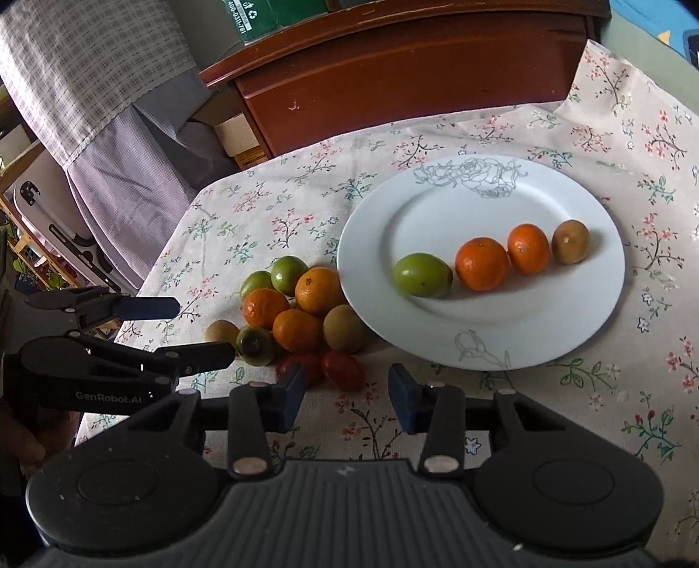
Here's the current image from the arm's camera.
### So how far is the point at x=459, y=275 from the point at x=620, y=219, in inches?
around 6.2 in

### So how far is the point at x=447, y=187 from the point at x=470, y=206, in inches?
around 1.2 in

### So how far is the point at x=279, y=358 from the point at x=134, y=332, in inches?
around 8.1 in

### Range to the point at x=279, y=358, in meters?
around 0.204 m

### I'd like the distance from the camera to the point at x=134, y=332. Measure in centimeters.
around 29.5 cm

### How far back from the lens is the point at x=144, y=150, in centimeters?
around 46.7 cm

